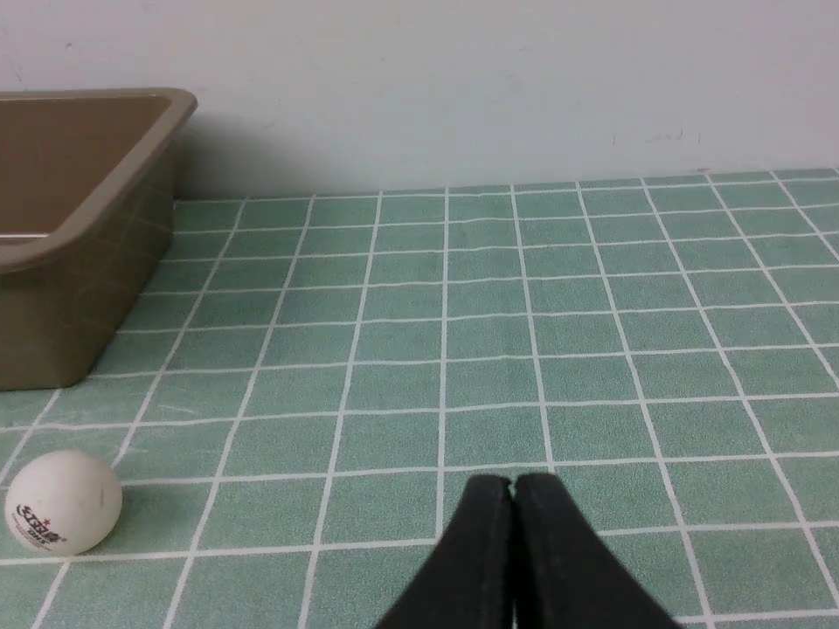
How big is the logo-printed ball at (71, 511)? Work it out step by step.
Real size ≈ 4.0 cm
Opposite edges: (25, 465), (101, 541)
Apparent size = √((101 − 25)² + (541 − 465)²) = 107 px
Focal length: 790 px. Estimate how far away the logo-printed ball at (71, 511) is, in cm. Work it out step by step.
Distance from the camera = focal length × real size / apparent size = 790 × 4.0 / 107 = 29.5 cm
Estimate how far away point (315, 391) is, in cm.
39.5
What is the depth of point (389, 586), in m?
0.30
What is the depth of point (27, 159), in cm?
50.8
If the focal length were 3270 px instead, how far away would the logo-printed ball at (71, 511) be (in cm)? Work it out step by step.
Distance from the camera = focal length × real size / apparent size = 3270 × 4.0 / 107 = 122.2 cm
